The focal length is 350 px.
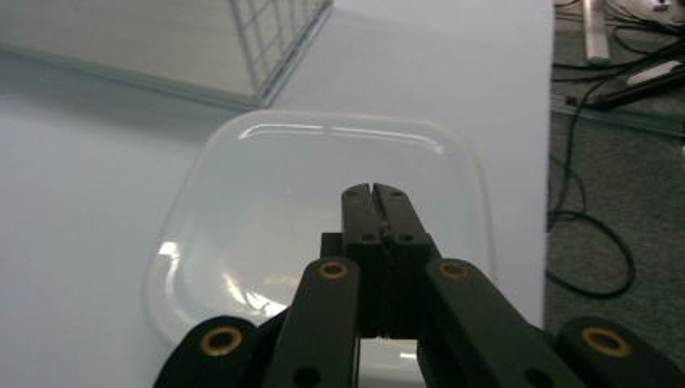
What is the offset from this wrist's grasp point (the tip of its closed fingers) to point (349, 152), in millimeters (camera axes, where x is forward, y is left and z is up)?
(126, 3, 34)

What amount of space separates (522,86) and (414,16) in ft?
0.396

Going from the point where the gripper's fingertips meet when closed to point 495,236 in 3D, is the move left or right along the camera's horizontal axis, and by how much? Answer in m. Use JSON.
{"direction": "right", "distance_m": 0.079}

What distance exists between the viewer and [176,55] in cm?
28.2

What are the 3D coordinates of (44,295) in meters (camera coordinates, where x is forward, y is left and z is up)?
(0.191, 0.163, -0.055)

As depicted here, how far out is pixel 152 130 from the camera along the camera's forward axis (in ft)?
0.844

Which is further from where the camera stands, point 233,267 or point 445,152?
point 445,152

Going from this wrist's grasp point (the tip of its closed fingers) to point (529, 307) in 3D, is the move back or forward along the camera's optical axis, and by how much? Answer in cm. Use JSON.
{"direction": "forward", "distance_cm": 6.5}

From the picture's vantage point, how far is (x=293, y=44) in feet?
0.943

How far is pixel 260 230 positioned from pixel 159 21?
23.3 cm

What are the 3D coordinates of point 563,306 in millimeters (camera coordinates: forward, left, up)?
(777, -493, -252)

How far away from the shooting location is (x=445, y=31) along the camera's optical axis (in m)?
0.307

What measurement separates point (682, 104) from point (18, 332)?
5.223 ft

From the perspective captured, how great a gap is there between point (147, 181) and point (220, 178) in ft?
0.160

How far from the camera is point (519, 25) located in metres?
0.310

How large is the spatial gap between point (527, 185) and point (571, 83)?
4.028ft

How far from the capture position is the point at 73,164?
24.2 centimetres

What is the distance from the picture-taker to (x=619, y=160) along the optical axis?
1001 mm

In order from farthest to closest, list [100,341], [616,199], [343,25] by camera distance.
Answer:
1. [616,199]
2. [343,25]
3. [100,341]

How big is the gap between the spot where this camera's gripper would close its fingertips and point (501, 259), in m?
0.116

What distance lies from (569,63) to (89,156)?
4.794ft

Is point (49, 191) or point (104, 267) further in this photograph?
point (49, 191)

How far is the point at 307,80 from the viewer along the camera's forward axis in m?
0.281

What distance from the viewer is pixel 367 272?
0.269ft

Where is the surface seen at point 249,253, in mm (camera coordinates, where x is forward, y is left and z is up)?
(200, 52, -34)

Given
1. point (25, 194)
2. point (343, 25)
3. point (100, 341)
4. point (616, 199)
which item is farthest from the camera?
point (616, 199)
